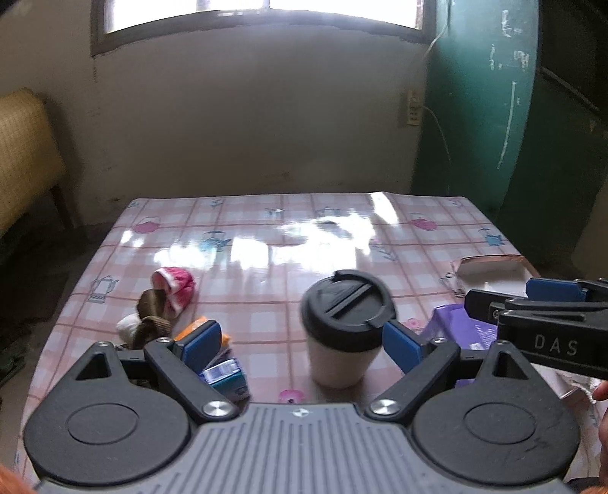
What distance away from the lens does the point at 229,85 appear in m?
0.89

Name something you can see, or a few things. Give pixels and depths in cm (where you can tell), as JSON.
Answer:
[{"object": "woven chair", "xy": [23, 152]}, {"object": "plaid tablecloth", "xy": [304, 243], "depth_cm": 48.0}, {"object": "black lid", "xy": [346, 304], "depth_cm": 22.7}, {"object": "blue packet", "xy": [224, 374], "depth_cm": 24.2}, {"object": "brown sock", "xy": [152, 319], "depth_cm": 26.0}, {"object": "pink-and-white sock", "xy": [175, 283], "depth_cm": 33.7}]

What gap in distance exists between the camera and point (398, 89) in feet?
3.24

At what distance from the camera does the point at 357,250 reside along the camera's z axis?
0.47m

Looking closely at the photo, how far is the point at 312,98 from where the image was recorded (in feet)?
3.20

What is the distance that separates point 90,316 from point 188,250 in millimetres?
200

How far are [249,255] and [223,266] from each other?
0.152 feet

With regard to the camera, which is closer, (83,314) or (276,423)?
(276,423)

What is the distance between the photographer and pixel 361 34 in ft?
2.71

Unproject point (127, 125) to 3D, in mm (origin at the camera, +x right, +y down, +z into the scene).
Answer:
(-701, -535, 874)

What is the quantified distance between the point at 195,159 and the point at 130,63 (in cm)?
50.7

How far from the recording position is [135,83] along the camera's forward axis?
30.65 inches

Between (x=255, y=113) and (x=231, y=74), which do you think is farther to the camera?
(x=255, y=113)

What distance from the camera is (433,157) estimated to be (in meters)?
1.07

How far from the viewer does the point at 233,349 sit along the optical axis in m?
0.32

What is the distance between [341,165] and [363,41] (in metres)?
0.56

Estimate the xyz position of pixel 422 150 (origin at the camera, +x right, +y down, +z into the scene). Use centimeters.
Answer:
(53.7, -50.0, 114.0)

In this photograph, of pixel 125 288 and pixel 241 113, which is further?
pixel 241 113
